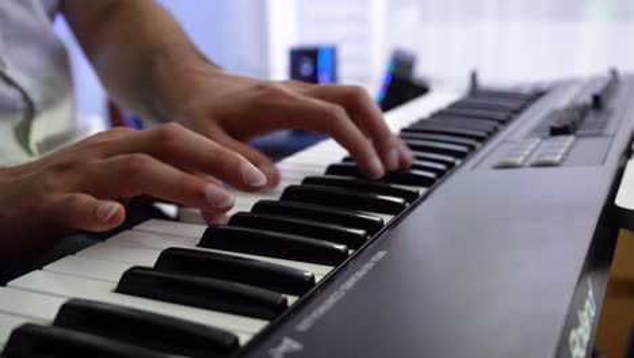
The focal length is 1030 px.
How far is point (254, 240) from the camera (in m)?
0.574
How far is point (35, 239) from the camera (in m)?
0.611
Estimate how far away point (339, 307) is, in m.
0.506
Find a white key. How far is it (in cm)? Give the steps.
Position in the image: (132, 301)
Edge pixels: (10, 282), (262, 326)
Apparent span = √((262 − 10)² + (326 − 282)²) = 256 px
Real span ≈ 13.2 cm
Depth = focal length × real span ÷ apparent span = 1030 × 13.2 ÷ 256 = 53.1 cm
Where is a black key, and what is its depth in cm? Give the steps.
Position in the image: (202, 293)
Edge pixels: (121, 280), (287, 307)
Apparent span = √((287 − 121)² + (307 − 280)²) = 168 px
Real span ≈ 8.4 cm
Depth = focal length × real span ÷ apparent span = 1030 × 8.4 ÷ 168 = 51.5 cm
